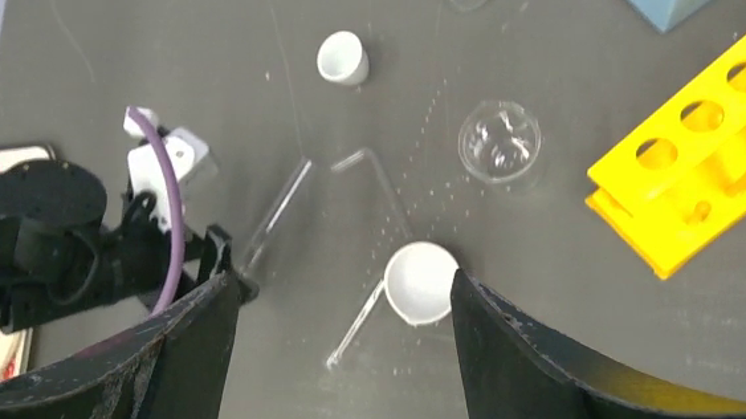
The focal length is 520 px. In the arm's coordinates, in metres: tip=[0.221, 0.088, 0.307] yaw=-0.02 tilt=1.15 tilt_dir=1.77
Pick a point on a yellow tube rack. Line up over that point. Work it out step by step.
Yellow tube rack: pixel (730, 163)
Spot straight below the gripper: (509, 316)
Gap right in the image ≈ 0.155 m
Gap up in the image ≈ 0.098 m
Image right, in the arm's axes = (cos(yaw), sin(yaw)) = (cos(-0.02), sin(-0.02)) = (1.000, -0.020)
Image up, in the arm's axes = (-sin(yaw), cos(yaw)) = (0.020, 1.000)
Move = gap right · image right + gap up · image up = 0.155 · (1.000, -0.020) + 0.098 · (0.020, 1.000) = (0.157, 0.095) m
Goal = tip + move = (0.221, 0.088) + (0.157, 0.095) = (0.378, 0.183) m
Distance to move = √(0.157² + 0.095²) = 0.184 m
Lined up before the move (within 0.02 m)? 0.184 ≥ 0.02, so no
